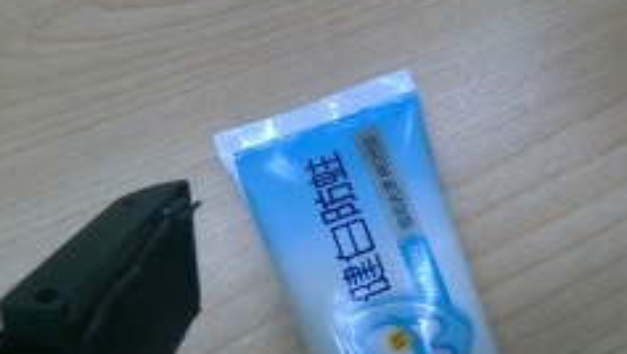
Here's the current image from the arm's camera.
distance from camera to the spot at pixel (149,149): 18.1 centimeters.
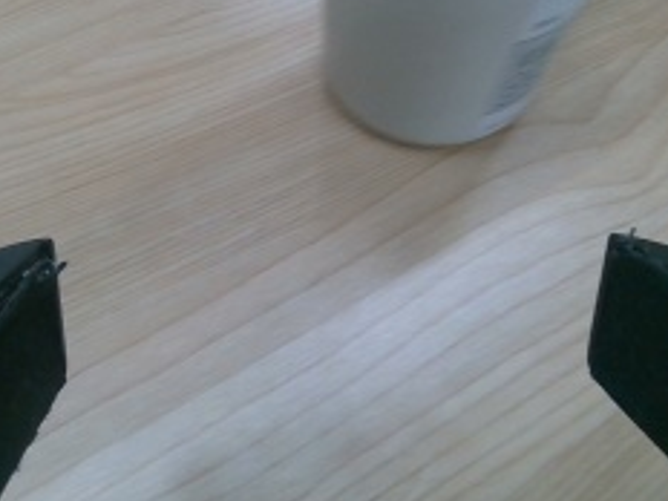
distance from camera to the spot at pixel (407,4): 15.2 centimeters.
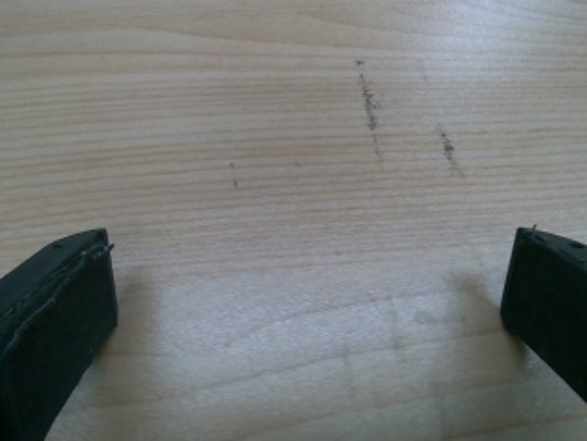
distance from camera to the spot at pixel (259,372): 9.3 centimeters.
